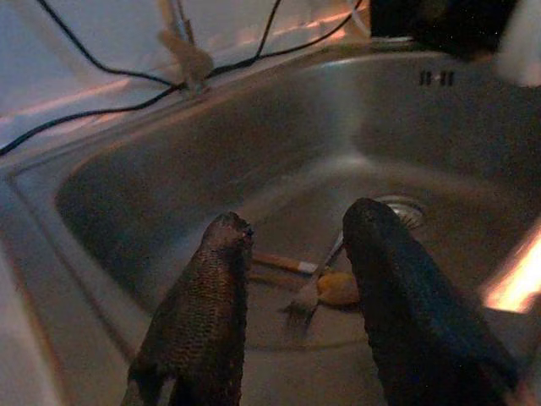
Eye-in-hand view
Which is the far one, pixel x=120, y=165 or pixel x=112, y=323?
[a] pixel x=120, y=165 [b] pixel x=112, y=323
a

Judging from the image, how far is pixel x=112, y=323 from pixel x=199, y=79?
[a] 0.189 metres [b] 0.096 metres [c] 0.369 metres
c

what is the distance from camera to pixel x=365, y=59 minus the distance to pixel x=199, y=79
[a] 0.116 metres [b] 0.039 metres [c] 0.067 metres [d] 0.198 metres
c

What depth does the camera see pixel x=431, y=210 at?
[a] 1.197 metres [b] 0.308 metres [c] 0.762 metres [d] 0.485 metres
d

